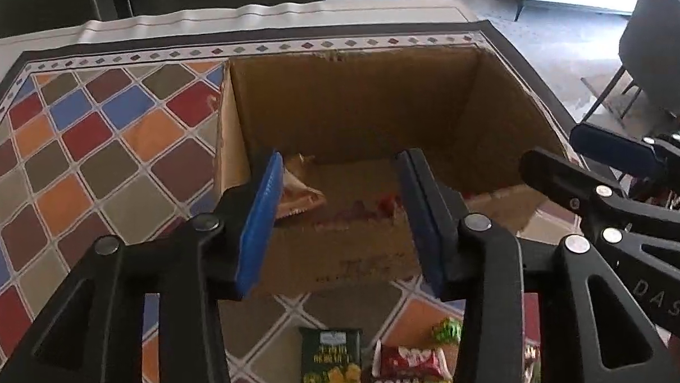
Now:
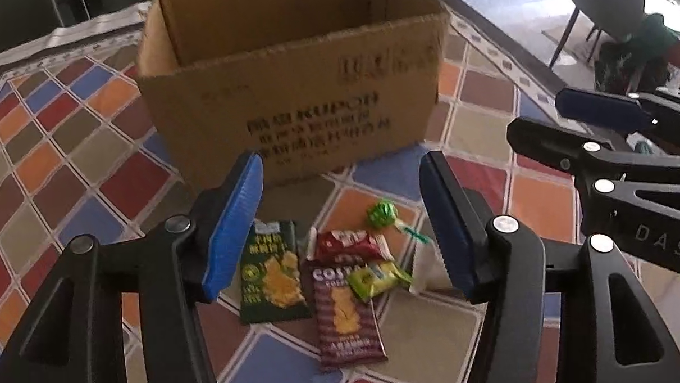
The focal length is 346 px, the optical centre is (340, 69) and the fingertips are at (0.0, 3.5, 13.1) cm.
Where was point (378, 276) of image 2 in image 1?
out of view
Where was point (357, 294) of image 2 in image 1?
out of view
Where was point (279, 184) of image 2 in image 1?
[347, 287]
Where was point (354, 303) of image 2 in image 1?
out of view
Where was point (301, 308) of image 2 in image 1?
out of view
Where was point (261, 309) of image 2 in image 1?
out of view
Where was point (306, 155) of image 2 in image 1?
[374, 256]
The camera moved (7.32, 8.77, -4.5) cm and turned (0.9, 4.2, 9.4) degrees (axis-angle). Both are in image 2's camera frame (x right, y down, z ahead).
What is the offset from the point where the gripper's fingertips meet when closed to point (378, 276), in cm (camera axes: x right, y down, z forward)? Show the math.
Same point in image 1: out of view, so can't triangulate
Depth ≈ 21.2 cm
Right of the camera ≈ 2.7 cm
Down from the camera ≈ 14.6 cm
Offset = (right, down, depth) - fingertips = (2.7, 14.6, 21.2) - (0.0, 3.5, 13.1) = (2.7, 11.1, 8.1) cm
Is that point where the fingertips would close? no
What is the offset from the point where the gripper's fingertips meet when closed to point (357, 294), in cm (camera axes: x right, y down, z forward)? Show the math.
Same point in image 1: out of view, so can't triangulate
Depth ≈ 21.3 cm
Right of the camera ≈ 1.2 cm
Down from the camera ≈ 16.3 cm
Offset = (right, down, depth) - fingertips = (1.2, 16.3, 21.3) - (0.0, 3.5, 13.1) = (1.2, 12.8, 8.2) cm
Is that point where the fingertips would close? no
